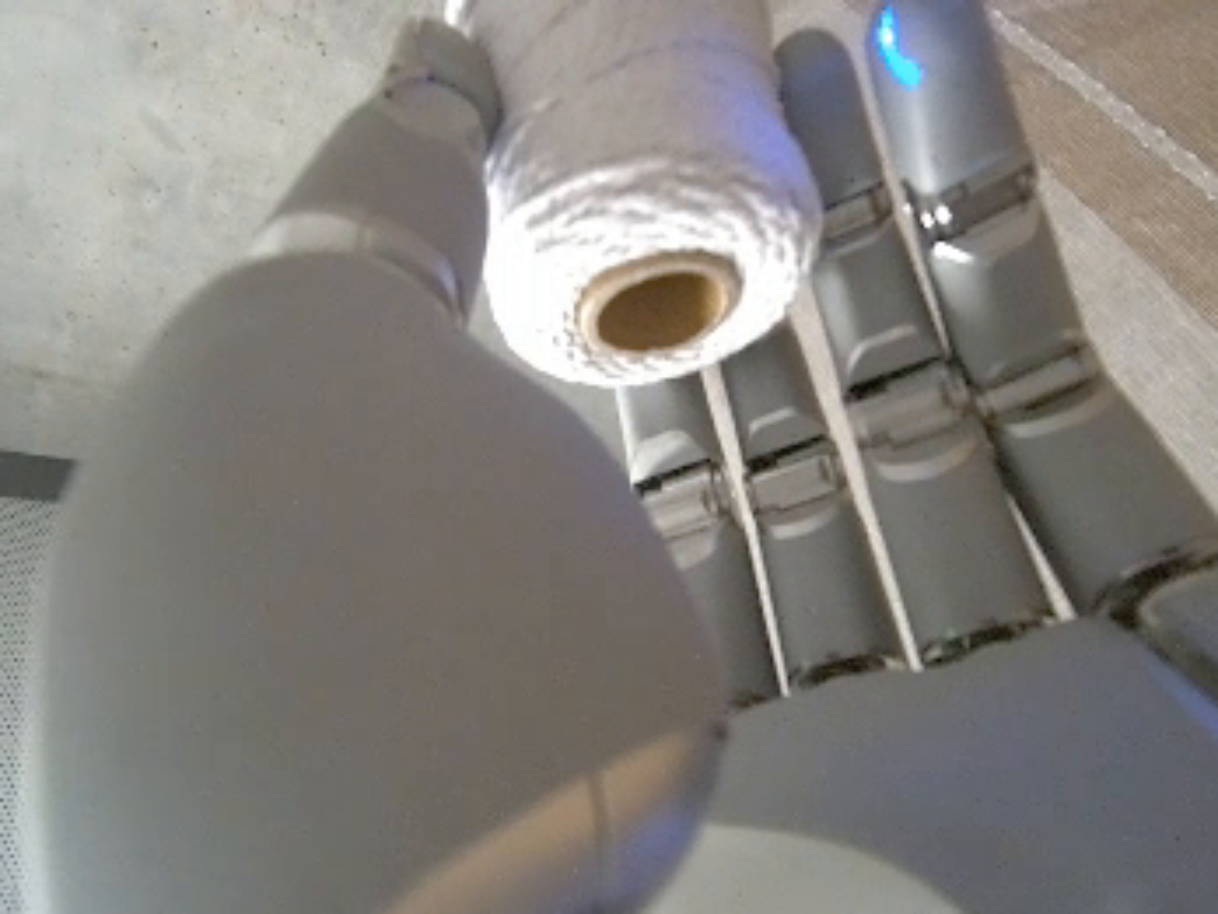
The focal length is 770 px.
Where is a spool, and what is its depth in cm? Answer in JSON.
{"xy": [624, 117], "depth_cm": 10.3}
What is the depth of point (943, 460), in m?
0.107
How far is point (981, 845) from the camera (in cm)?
5.7
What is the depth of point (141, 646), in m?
0.048
